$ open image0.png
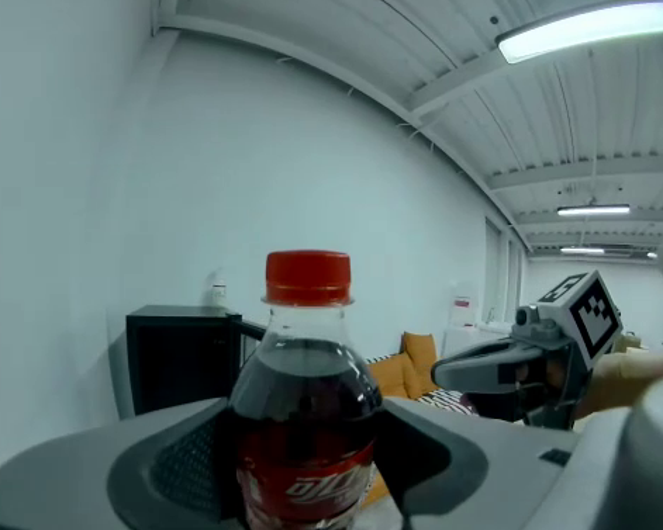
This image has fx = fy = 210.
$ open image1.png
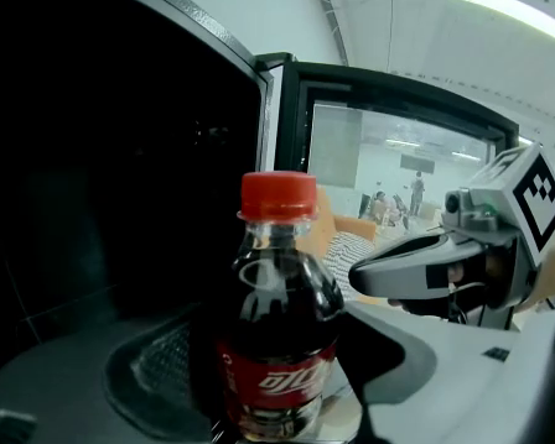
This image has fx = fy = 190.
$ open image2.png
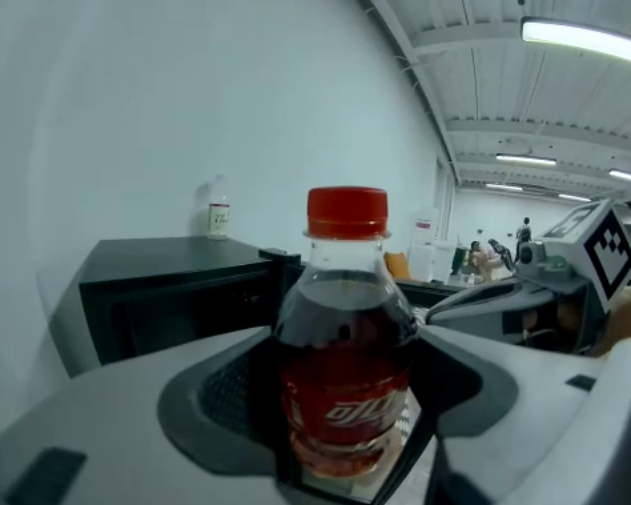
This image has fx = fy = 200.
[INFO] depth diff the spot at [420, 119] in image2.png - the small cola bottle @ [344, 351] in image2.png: 190.9 centimeters
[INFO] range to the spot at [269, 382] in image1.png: 8.6 centimeters
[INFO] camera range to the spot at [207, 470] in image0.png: 5.8 centimeters
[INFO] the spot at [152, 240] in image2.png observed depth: 47.2 centimeters
